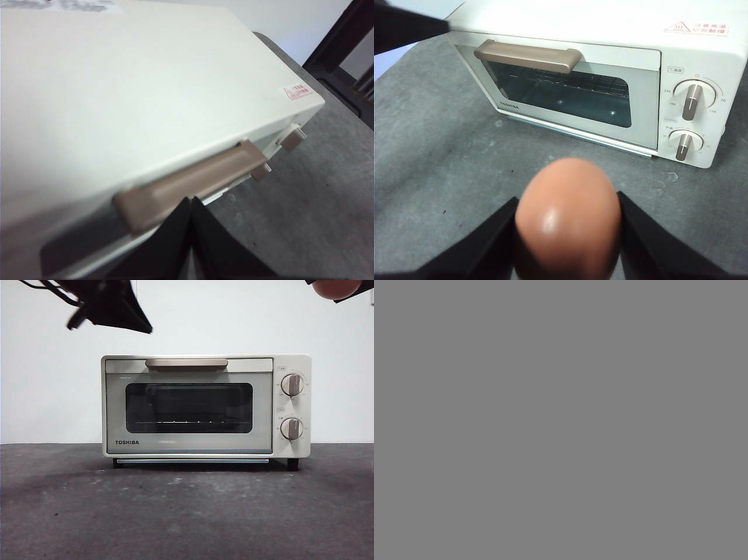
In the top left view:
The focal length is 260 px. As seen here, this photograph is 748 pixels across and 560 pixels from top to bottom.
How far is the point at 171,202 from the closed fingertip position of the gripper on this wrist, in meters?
0.053

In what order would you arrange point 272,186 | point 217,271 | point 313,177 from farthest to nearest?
point 313,177, point 272,186, point 217,271

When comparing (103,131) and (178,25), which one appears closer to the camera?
(103,131)

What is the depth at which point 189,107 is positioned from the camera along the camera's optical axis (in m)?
0.221

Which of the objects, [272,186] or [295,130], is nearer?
[295,130]

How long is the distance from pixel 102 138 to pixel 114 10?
0.572 feet

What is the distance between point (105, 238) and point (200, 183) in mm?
97

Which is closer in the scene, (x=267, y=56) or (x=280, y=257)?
(x=267, y=56)

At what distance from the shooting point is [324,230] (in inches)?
18.59

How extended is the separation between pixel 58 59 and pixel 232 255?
19.3 centimetres

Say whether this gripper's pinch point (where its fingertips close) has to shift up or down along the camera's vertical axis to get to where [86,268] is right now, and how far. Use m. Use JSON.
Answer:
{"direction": "down", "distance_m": 0.097}

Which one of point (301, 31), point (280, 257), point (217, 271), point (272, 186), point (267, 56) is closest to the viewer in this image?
point (217, 271)

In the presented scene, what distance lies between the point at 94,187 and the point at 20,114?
0.212ft

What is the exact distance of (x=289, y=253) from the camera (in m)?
0.414

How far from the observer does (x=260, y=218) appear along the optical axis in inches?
17.23

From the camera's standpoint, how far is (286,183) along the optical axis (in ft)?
1.686

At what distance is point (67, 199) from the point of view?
0.456ft

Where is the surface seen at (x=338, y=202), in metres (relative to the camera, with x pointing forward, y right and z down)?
(0.536, 0.295, 0.124)

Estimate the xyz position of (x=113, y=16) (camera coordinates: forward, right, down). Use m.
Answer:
(0.270, -0.079, -0.126)

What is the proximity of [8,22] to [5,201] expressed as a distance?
0.512 ft

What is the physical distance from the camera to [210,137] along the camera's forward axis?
207 millimetres

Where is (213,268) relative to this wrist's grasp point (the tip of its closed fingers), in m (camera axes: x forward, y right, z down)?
(-0.055, 0.005, 0.003)

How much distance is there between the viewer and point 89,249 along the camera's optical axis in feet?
0.719

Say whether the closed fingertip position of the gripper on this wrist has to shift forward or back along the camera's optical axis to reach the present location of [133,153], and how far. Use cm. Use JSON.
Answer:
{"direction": "forward", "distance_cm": 4.8}

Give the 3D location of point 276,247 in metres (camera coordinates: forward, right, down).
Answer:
(0.412, 0.131, 0.167)

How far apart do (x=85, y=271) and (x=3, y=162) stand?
18.2 centimetres

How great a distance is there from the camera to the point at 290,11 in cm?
101.6
